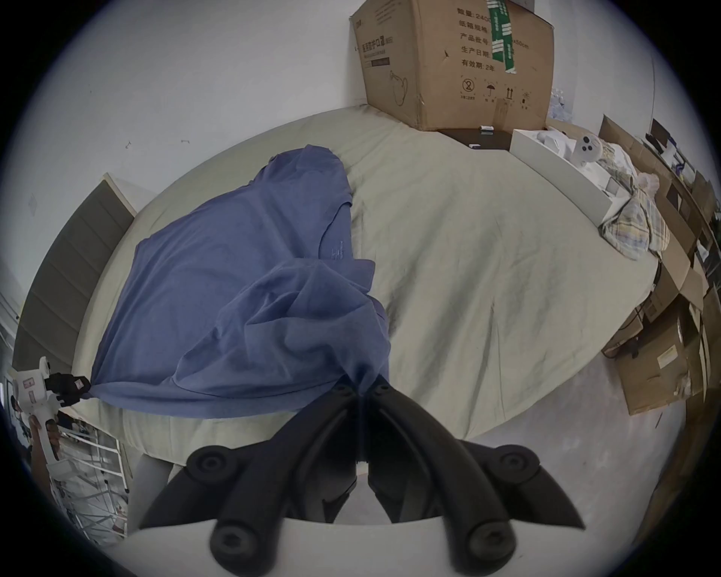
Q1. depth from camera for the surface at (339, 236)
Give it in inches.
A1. roughly 10.0 in

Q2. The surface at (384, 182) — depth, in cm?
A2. roughly 31.6 cm

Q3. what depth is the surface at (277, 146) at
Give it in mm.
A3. roughly 541 mm

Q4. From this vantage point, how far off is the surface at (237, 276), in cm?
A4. roughly 24.0 cm

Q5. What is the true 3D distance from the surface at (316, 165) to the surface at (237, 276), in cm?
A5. roughly 25.8 cm

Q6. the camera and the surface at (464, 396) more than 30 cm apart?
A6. nope

